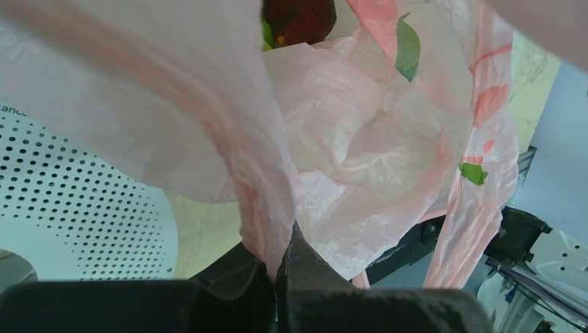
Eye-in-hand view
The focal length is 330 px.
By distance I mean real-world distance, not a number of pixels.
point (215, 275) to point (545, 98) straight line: 0.802 metres.
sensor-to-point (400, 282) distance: 0.582 metres.
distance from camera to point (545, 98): 0.655 metres.
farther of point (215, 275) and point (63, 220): Point (63, 220).
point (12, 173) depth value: 0.146 metres.
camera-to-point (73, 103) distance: 0.131 metres.
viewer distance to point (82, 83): 0.130 metres.
